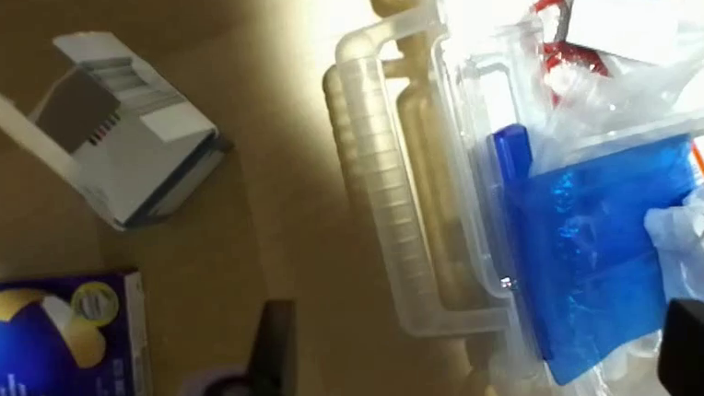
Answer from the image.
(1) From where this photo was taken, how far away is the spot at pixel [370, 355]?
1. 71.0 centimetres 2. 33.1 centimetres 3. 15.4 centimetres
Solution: 2. 33.1 centimetres
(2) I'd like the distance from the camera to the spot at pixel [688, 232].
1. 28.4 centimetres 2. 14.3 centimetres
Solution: 1. 28.4 centimetres
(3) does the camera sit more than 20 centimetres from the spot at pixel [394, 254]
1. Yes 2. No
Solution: 1. Yes
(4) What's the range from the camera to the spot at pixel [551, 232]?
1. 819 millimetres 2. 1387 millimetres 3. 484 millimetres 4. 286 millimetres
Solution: 4. 286 millimetres
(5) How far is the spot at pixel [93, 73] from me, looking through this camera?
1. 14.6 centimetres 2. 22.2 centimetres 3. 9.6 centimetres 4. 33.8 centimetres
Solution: 2. 22.2 centimetres
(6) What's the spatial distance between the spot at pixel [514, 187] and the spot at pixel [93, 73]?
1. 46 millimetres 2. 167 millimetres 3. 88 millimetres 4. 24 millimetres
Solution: 2. 167 millimetres
